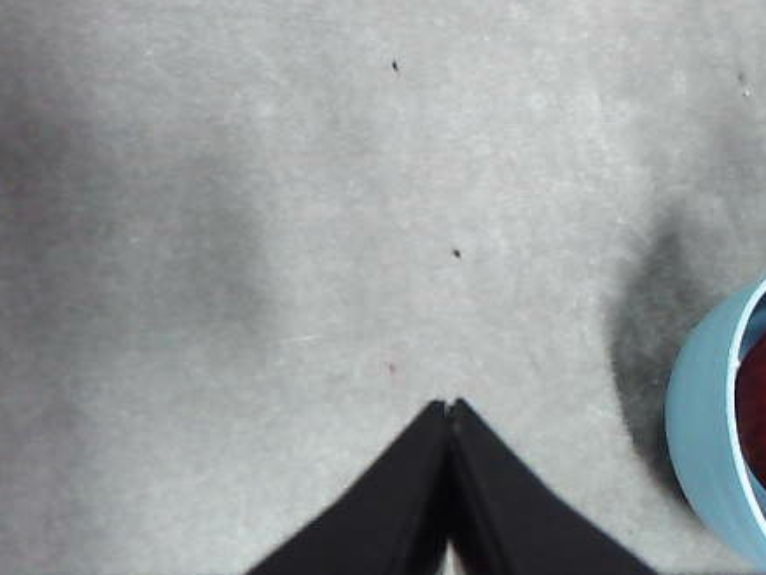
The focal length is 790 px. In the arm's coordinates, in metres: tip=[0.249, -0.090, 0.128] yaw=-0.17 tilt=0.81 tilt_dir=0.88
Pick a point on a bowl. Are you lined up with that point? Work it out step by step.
Bowl: at (705, 423)
Where the gripper would land, going straight down: (259, 471)
Error right in the picture ≈ 0.137 m
Error up in the picture ≈ 0.016 m
Picture right, in the arm's axes = (cos(yaw), sin(yaw)) = (cos(-0.17), sin(-0.17)) = (0.986, -0.169)
Picture up, in the arm's axes = (-sin(yaw), cos(yaw)) = (0.169, 0.986)
Move = error right × picture right + error up × picture up = 0.137 × (0.986, -0.169) + 0.016 × (0.169, 0.986) = (0.138, -0.007) m
New position = tip + move = (0.249, -0.090) + (0.138, -0.007) = (0.387, -0.097) m
Length of the move = √(0.138² + (-0.007)²) = 0.138 m
Lined up (within 0.02 m)? 0.138 ≥ 0.02, so no
